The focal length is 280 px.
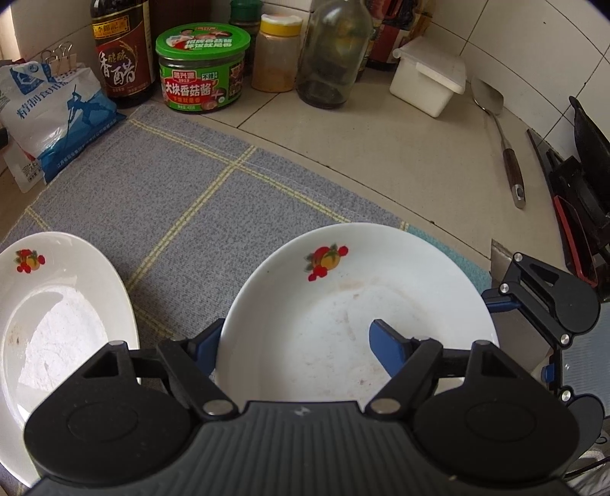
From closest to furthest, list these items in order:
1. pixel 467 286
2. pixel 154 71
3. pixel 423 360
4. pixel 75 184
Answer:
pixel 423 360 → pixel 467 286 → pixel 75 184 → pixel 154 71

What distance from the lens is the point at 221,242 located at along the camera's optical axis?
0.205 metres

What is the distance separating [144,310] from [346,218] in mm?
173

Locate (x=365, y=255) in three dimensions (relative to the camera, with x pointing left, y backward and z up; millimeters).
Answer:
(-40, -175, 1)

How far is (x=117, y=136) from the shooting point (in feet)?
0.768

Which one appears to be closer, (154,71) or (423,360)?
(423,360)

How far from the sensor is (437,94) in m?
0.329

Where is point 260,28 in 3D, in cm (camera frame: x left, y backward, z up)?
(4.8, -24.8, 26.3)

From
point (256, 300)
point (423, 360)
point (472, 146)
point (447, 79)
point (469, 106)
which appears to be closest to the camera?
point (423, 360)

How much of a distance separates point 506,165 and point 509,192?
62 mm

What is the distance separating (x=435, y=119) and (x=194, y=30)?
1.178 feet

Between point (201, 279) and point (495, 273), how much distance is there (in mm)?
295

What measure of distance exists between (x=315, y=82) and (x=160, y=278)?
263 mm

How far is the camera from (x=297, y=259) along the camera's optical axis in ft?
0.520

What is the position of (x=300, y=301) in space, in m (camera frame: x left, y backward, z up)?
(0.001, -0.163, -0.026)

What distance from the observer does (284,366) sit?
148 millimetres

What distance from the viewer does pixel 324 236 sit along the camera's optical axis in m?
0.163

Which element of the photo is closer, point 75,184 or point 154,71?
point 75,184

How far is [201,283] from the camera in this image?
18.7cm

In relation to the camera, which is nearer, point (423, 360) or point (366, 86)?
point (423, 360)

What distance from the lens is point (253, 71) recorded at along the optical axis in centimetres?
29.3

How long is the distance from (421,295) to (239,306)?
11.7cm

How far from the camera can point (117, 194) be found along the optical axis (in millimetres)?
206
